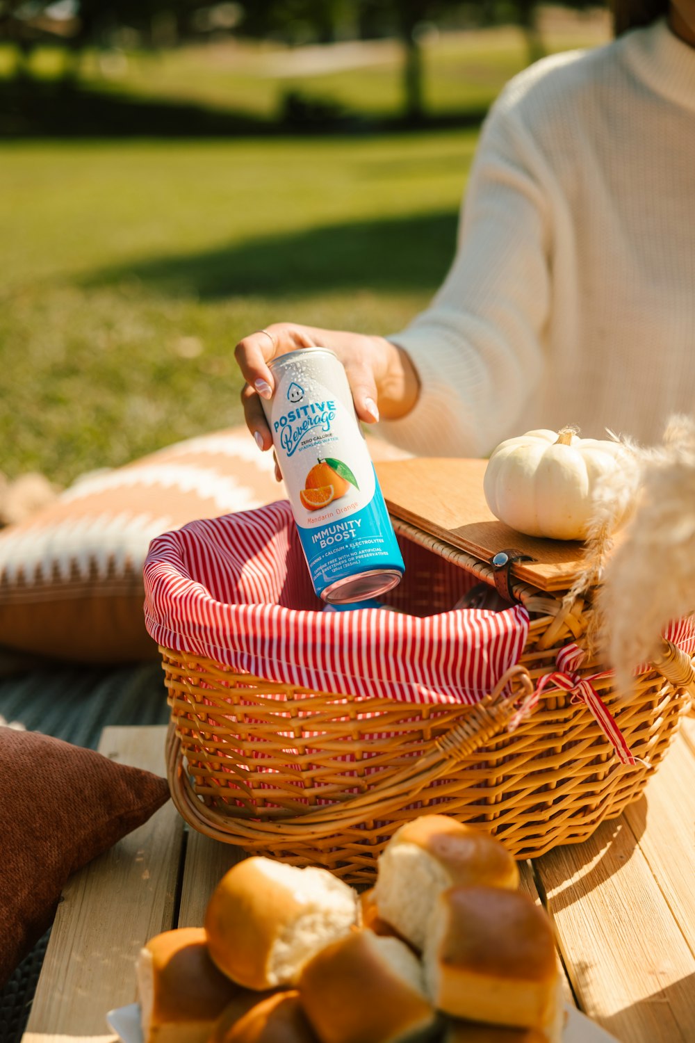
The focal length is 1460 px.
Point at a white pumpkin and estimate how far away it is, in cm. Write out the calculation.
Pixel: (548, 481)
Edge pixels: (488, 503), (623, 454)
Apparent size = √((623 − 488)² + (503 − 454)²) = 144 px
Real size ≈ 8.5 cm
Depth = focal length × real size ÷ apparent size = 1460 × 8.5 ÷ 144 = 86.2 cm
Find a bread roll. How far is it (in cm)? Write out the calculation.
Pixel: (275, 920)
Edge pixels: (208, 947), (352, 888)
Apparent size = √((352 − 208)² + (947 − 888)²) = 156 px
Real size ≈ 7.6 cm
Depth = focal length × real size ÷ apparent size = 1460 × 7.6 ÷ 156 = 71.1 cm
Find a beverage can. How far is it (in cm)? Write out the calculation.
Pixel: (331, 479)
Edge pixels: (295, 352), (363, 598)
Apparent size = √((363 − 295)² + (598 − 352)²) = 255 px
Real size ≈ 15.8 cm
Depth = focal length × real size ÷ apparent size = 1460 × 15.8 ÷ 255 = 90.5 cm
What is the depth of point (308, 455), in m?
0.891
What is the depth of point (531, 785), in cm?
84.3
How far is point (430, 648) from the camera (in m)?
0.779
